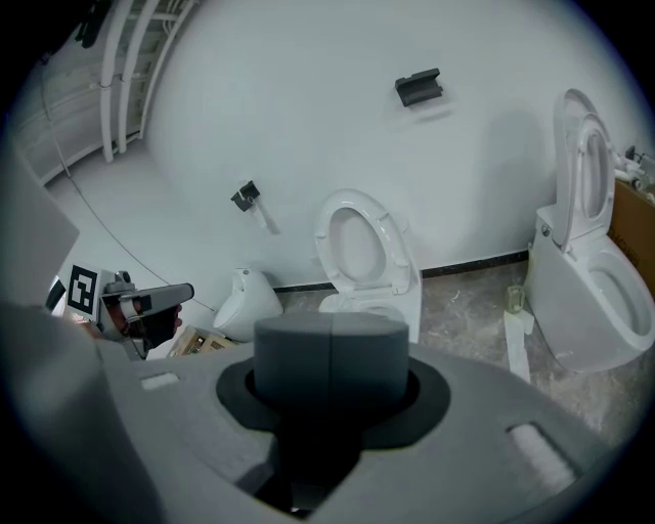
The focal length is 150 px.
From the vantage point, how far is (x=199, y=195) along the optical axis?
1.10 m

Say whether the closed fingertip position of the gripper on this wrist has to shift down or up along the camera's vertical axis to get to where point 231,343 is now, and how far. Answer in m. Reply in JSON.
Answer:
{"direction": "down", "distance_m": 0.465}

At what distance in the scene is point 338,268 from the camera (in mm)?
656

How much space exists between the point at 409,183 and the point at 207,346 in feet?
5.43

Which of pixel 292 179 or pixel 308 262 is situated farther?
pixel 308 262

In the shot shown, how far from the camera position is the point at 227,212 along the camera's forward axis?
115.9 cm

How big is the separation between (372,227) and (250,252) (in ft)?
4.31

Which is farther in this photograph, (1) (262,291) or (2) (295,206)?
(1) (262,291)

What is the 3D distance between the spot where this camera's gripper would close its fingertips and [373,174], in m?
0.79

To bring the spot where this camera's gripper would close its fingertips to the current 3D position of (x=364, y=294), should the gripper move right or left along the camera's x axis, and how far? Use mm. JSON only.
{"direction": "right", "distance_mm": 152}

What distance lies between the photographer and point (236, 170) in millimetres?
879

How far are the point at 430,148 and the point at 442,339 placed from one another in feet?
3.08

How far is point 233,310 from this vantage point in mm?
1141

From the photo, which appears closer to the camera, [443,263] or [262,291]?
[443,263]

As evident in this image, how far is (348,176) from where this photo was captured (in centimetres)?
74.5

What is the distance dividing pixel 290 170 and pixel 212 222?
1066mm

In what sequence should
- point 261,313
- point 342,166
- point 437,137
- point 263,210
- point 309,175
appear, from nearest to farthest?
point 437,137
point 342,166
point 309,175
point 263,210
point 261,313

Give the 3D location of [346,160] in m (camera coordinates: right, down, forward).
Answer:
(0.075, -0.491, 0.692)

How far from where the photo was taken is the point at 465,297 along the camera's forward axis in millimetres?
748

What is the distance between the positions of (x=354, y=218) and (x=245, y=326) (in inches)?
50.44

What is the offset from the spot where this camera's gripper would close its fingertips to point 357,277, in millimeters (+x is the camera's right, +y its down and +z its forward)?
(124, 32, 573)

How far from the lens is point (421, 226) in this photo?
0.79 meters

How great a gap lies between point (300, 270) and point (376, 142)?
1139 mm

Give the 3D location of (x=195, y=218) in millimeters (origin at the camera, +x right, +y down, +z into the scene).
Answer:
(-1439, -428, 1306)

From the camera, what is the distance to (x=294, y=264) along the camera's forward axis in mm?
1368

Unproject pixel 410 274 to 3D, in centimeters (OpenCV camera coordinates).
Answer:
(31.4, 6.4, 57.0)

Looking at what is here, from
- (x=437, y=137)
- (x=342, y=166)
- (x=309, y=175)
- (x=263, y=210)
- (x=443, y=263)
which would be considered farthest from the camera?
(x=263, y=210)
